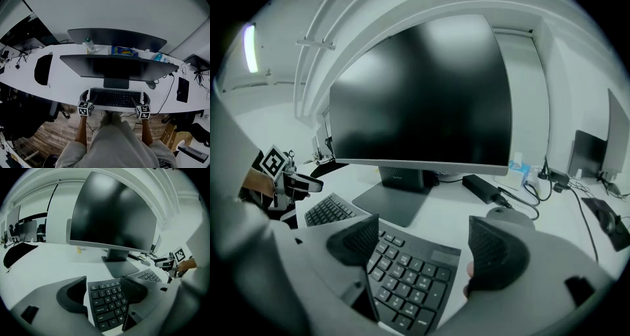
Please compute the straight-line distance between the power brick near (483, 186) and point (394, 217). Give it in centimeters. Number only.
25.6
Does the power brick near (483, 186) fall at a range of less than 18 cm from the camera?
No
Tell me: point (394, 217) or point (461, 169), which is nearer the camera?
point (461, 169)
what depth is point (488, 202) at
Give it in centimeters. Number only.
22.8
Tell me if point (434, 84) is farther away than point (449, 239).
No
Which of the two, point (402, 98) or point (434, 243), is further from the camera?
point (402, 98)
